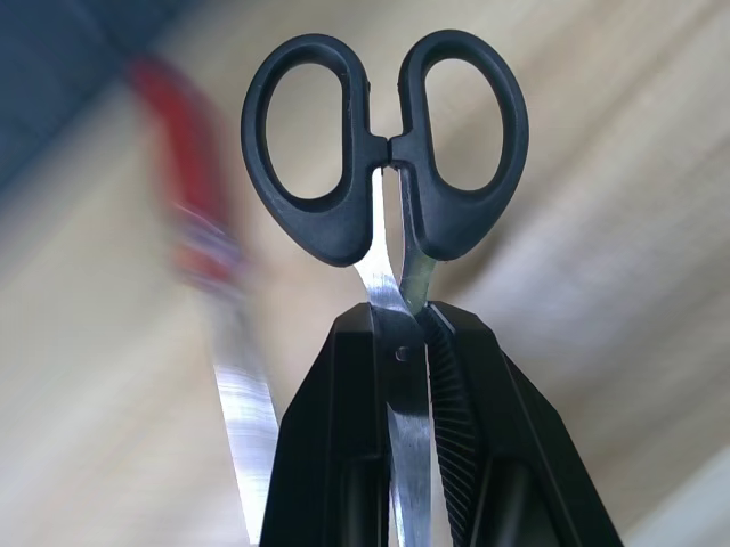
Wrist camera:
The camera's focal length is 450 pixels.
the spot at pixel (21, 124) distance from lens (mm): 178
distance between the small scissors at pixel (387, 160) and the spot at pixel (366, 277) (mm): 23
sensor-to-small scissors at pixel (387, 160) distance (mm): 86
